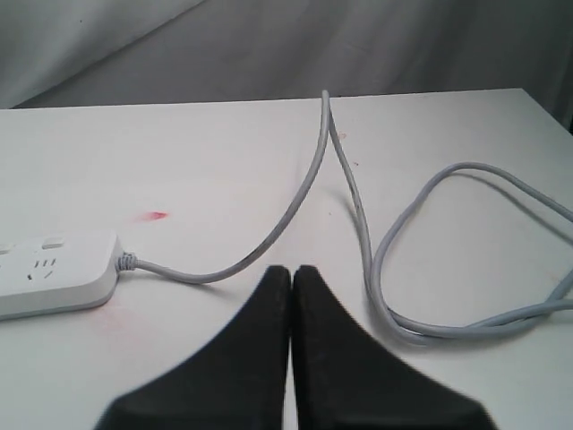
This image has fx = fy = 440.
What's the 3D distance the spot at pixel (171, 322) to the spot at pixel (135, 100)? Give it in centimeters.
About 73.8 centimeters apart.
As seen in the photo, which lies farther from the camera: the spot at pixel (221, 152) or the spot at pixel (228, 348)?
The spot at pixel (221, 152).
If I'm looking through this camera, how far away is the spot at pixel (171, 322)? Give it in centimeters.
Looks like 33.7 centimeters.
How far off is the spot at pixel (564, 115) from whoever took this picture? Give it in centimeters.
That's 95.9 centimeters.
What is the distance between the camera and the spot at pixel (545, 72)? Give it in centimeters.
Depth: 93.6 centimeters.
